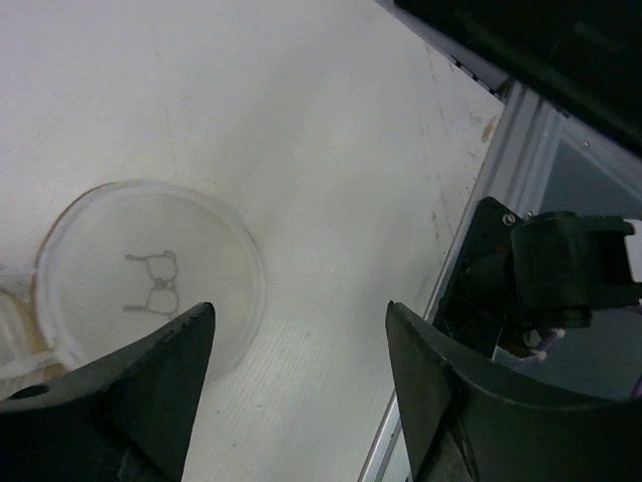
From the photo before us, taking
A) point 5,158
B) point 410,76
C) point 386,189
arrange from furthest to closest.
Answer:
point 410,76 > point 386,189 > point 5,158

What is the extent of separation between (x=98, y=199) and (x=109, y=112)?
0.249 ft

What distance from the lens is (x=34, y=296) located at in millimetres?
249

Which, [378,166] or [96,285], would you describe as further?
[378,166]

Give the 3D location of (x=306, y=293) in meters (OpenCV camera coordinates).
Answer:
(-0.019, 0.044, 0.347)

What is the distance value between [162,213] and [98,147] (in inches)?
2.86

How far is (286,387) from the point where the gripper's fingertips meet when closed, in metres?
0.200

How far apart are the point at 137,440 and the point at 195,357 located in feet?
0.131

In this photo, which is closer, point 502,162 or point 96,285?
point 96,285

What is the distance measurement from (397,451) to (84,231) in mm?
314

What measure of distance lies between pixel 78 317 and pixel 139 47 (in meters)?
0.236

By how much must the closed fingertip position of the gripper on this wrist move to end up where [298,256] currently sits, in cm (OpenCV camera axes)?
(-1.8, -1.3, 20.4)

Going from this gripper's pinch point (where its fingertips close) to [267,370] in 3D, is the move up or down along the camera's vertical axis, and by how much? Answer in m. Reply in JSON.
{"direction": "down", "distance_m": 0.079}

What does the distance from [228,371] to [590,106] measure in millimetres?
547

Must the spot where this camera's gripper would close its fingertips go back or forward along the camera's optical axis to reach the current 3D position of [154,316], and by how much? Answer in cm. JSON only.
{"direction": "forward", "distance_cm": 15.1}

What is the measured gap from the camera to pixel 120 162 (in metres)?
0.316

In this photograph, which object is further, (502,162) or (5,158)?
(502,162)

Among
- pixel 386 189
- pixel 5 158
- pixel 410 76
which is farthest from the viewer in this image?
pixel 410 76

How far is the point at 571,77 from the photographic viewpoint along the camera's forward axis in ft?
1.615

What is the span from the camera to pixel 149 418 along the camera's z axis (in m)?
0.091

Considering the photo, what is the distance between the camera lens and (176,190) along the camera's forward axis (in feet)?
1.071

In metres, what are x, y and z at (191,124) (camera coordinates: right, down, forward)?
(-0.121, -0.106, 0.344)

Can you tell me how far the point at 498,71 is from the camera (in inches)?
19.99

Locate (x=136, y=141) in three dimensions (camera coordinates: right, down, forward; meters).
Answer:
(-0.159, -0.086, 0.324)

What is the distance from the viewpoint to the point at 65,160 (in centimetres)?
30.2

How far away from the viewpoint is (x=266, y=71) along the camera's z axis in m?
0.383

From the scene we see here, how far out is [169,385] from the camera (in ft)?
0.333
